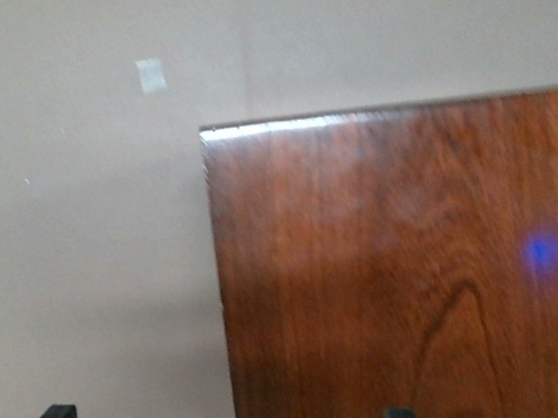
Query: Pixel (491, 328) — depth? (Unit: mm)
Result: ~342 mm
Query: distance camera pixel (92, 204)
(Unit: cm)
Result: ~52.3 cm
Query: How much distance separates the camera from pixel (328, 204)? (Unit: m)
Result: ~0.330 m
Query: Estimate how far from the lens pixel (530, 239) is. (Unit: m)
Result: ~0.340 m
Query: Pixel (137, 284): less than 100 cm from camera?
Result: yep
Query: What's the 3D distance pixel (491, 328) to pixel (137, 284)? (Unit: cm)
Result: ~34.2 cm
